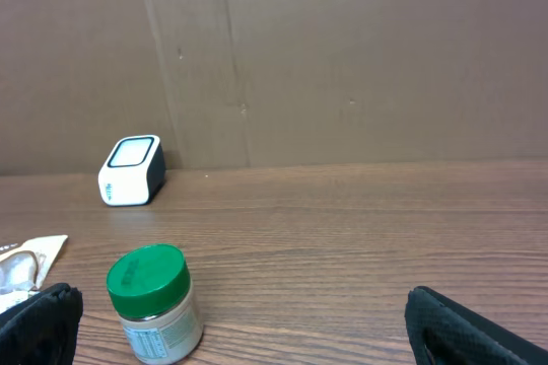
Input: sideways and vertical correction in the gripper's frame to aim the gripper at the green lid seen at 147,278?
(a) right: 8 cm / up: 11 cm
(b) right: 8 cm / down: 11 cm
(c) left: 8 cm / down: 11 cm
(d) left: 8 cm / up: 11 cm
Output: c
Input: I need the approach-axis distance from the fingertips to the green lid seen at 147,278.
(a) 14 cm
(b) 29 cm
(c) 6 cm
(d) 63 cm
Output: a
